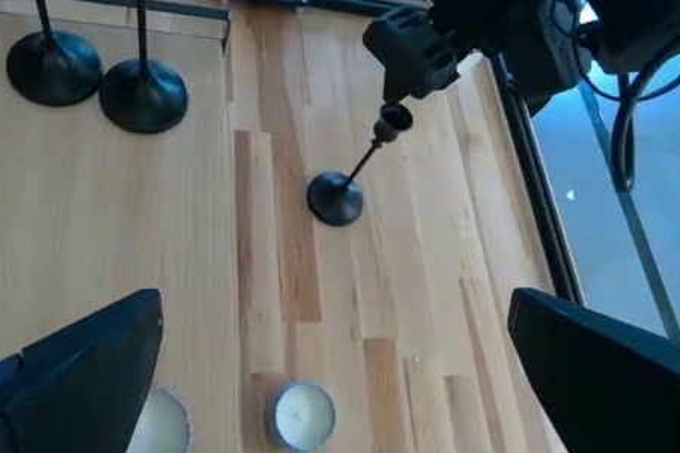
What's the fingertip-to-target distance if the target is the small blue-rimmed candle cup at (x=301, y=413)?
Answer: 381 millimeters
